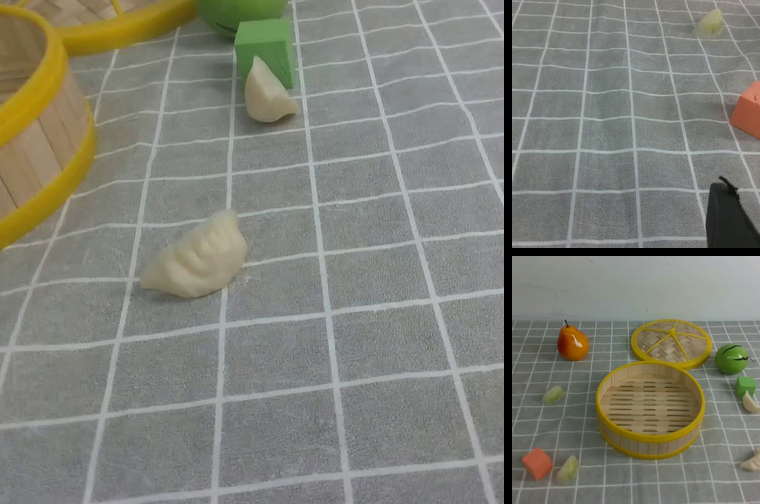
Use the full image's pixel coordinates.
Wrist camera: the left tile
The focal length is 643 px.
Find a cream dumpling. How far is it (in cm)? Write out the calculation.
Location: (196, 257)
Opposite edges: (158, 291), (242, 235)
Apparent size = sqrt((242 - 158)^2 + (291 - 235)^2) = 101 px
Physical size ≈ 4.8 cm
Depth = focal length * physical size / apparent size = 643 * 4.8 / 101 = 30.6 cm
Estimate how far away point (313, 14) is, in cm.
52.1
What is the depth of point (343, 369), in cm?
26.7
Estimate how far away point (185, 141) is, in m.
0.41
